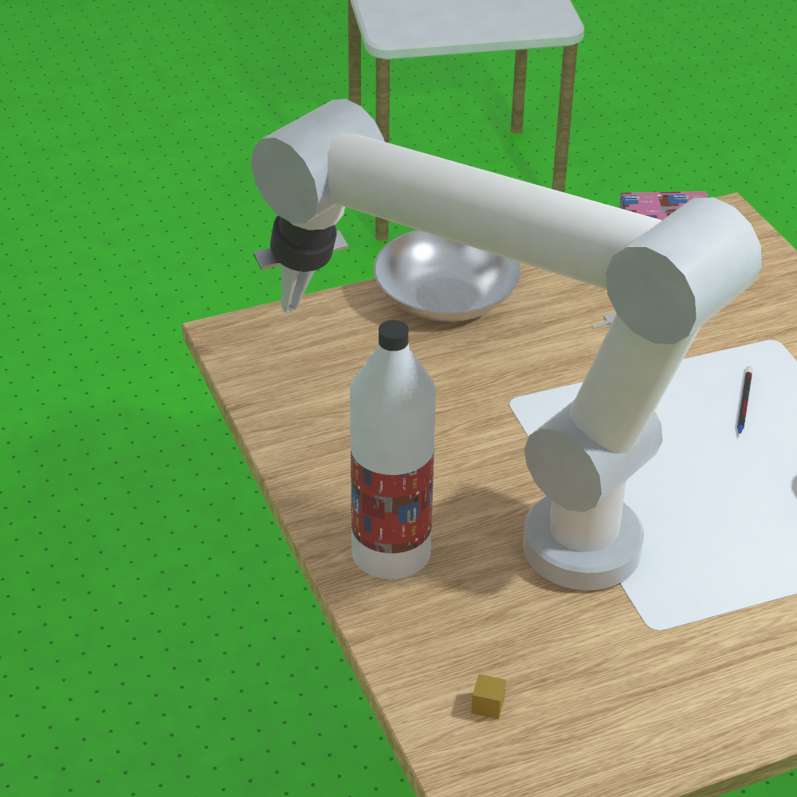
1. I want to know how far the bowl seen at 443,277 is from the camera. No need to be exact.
about 7 feet
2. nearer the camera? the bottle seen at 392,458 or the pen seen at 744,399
the bottle
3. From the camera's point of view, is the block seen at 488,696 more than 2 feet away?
yes
